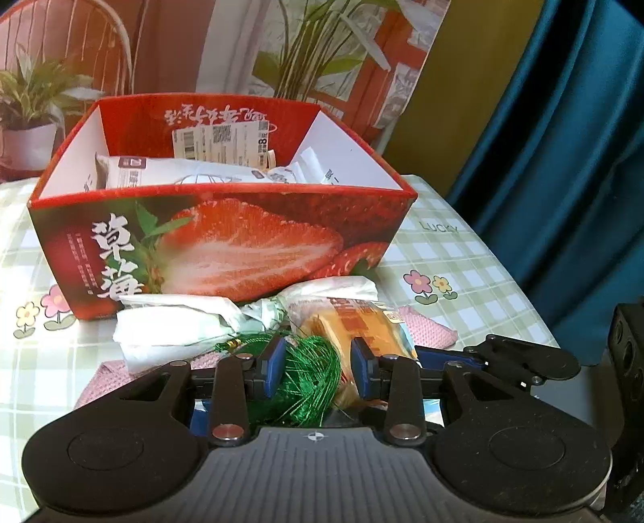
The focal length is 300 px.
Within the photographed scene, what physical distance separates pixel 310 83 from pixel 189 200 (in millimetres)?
413

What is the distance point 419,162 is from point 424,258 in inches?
14.16

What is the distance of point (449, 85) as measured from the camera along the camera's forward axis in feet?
1.64

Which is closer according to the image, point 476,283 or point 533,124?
point 476,283

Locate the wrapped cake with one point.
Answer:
(362,322)

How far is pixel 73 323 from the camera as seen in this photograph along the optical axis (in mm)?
192

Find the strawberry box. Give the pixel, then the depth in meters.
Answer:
(226,246), 0.202 meters

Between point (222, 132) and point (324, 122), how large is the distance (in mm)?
131

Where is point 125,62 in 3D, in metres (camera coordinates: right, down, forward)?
(-0.284, -0.314, 0.299)

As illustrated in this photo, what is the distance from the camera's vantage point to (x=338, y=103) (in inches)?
19.30

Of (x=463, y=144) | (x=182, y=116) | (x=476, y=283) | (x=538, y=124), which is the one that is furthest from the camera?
(x=463, y=144)

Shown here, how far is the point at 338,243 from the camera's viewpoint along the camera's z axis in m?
0.25

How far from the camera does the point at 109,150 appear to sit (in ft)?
0.94

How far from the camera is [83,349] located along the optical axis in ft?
0.60

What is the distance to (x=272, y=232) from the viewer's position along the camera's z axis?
209mm

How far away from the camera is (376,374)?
0.322 ft

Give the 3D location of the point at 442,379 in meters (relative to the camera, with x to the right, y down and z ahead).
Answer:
(0.041, 0.035, 0.086)

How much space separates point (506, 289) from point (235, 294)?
39.0 cm

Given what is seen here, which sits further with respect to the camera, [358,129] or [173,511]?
[358,129]
